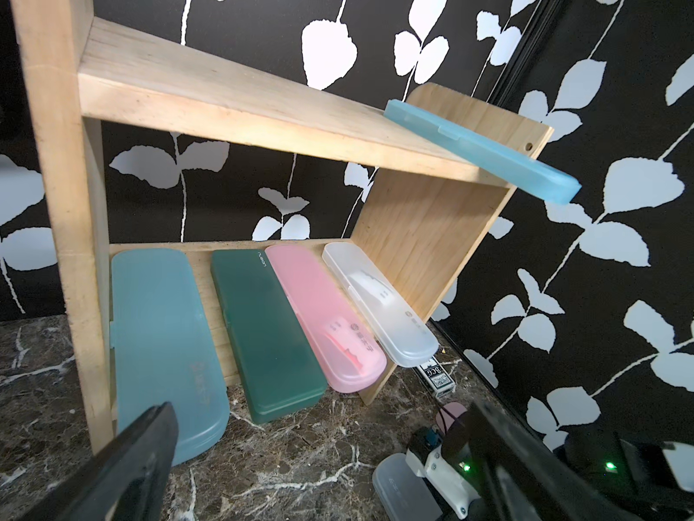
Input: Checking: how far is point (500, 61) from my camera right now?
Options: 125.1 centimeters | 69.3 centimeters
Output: 69.3 centimeters
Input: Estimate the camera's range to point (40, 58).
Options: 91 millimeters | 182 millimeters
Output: 91 millimeters
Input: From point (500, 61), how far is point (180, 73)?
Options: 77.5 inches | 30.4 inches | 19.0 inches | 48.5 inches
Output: 30.4 inches
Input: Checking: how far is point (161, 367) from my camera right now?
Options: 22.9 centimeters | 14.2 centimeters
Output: 22.9 centimeters
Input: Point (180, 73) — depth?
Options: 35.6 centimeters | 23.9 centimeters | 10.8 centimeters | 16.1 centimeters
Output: 16.1 centimeters
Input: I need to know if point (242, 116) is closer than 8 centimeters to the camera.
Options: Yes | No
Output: No
